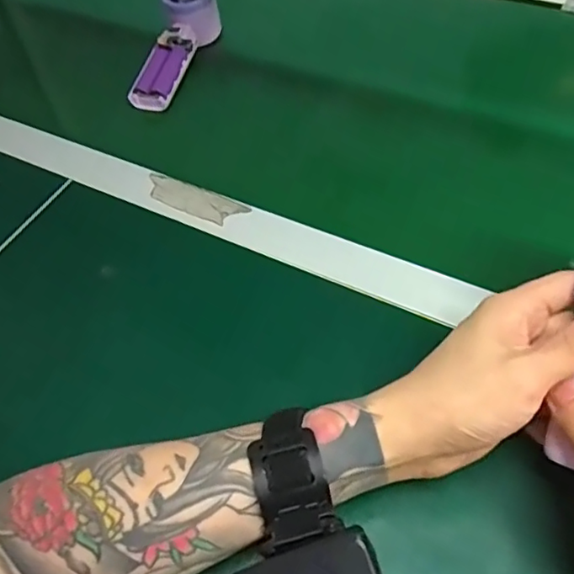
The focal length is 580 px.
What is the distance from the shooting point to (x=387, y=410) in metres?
0.295

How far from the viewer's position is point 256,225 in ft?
1.582

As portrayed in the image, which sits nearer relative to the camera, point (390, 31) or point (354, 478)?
point (354, 478)

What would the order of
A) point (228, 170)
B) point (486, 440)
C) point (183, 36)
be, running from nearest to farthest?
point (486, 440), point (183, 36), point (228, 170)

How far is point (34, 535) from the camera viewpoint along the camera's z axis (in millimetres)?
267

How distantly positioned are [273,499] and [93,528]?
8.6 cm

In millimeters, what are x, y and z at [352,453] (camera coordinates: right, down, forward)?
(33, 84, 294)

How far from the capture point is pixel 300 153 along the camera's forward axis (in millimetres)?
866

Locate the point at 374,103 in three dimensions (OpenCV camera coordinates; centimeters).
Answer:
(13.6, -28.4, 89.5)

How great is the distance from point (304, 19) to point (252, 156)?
195 millimetres

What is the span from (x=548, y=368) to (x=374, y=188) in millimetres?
676

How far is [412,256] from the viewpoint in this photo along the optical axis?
95.4 cm

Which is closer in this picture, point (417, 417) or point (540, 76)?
point (417, 417)

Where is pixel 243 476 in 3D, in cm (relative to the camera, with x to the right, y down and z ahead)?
(-2.2, 9.4, 29.0)

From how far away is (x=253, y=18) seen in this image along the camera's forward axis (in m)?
0.735

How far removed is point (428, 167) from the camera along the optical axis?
0.941m

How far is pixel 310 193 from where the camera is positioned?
0.889 metres

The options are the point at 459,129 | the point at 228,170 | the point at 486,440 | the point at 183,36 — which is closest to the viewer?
the point at 486,440

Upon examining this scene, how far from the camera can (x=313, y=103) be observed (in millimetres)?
852

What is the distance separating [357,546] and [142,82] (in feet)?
1.523

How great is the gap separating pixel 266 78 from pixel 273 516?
2.107 ft

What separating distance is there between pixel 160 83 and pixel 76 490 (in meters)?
0.411

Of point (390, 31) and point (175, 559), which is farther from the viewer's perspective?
point (390, 31)
